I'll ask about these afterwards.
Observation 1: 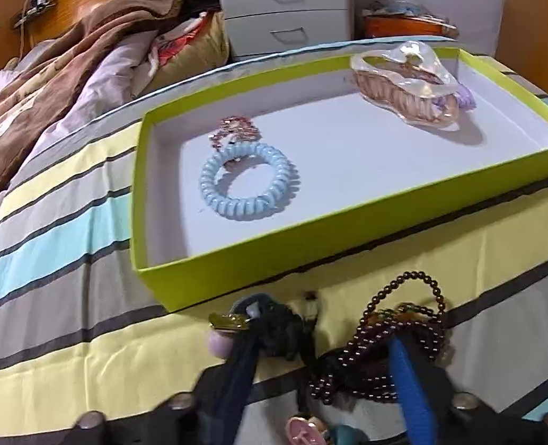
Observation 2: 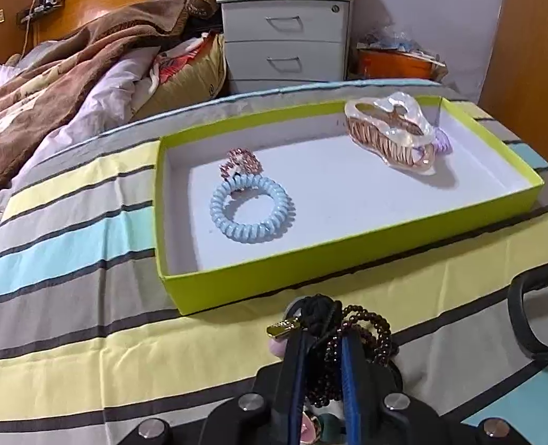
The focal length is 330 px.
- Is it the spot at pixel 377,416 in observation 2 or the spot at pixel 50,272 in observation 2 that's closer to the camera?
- The spot at pixel 377,416 in observation 2 is the nearer one.
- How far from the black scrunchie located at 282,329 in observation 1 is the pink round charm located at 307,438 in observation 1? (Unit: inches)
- roughly 1.6 in
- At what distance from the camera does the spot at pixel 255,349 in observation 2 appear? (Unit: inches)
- About 6.2 in from the camera.
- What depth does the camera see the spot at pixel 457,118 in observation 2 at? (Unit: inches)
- It's roughly 10.9 in from the lens.
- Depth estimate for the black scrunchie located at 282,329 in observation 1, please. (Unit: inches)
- Its depth is about 4.6 in.
